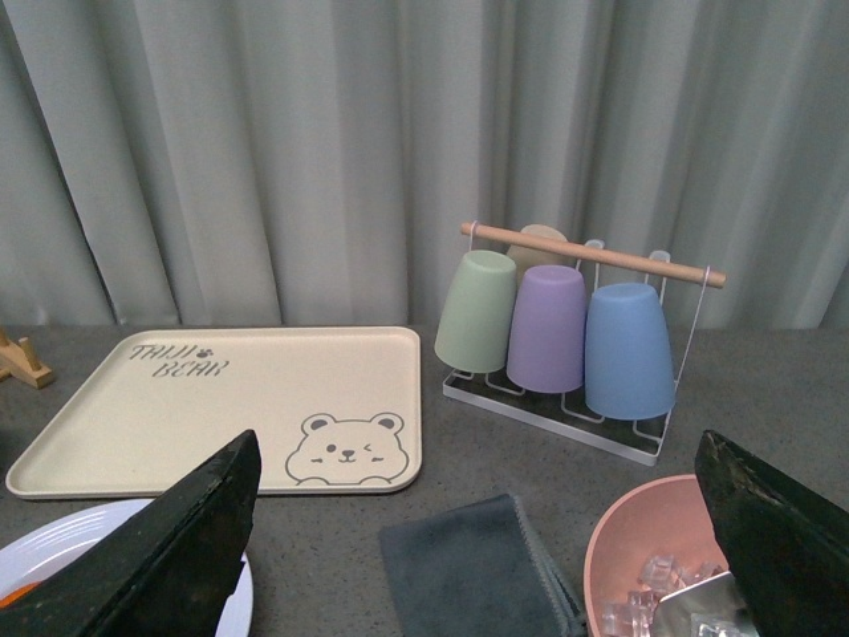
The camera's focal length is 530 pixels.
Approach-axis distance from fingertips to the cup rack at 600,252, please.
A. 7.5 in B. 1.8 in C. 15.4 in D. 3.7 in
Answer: C.
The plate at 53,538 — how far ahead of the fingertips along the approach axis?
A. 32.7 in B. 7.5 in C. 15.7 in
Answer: B.
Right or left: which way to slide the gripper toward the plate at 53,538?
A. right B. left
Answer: B.
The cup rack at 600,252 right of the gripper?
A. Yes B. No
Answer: A.
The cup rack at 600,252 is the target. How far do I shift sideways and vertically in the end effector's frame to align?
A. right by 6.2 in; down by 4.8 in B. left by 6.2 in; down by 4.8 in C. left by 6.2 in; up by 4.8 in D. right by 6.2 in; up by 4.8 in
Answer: A.
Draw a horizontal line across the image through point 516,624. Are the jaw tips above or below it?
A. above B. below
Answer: A.
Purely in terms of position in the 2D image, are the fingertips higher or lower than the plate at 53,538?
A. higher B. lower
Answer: A.
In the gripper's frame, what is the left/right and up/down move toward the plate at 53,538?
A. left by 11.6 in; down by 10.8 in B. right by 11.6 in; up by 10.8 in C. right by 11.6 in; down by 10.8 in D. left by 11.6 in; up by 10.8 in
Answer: A.
